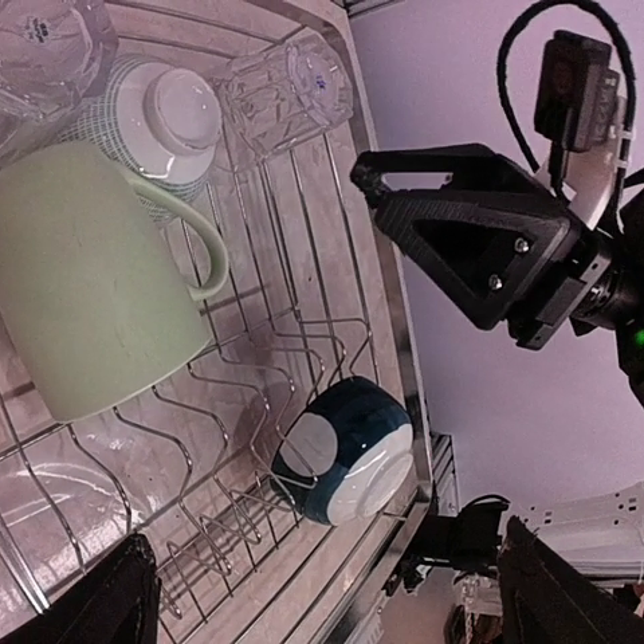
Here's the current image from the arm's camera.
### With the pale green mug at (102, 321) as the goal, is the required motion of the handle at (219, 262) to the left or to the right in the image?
Left.

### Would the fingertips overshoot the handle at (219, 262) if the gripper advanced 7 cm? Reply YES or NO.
NO.

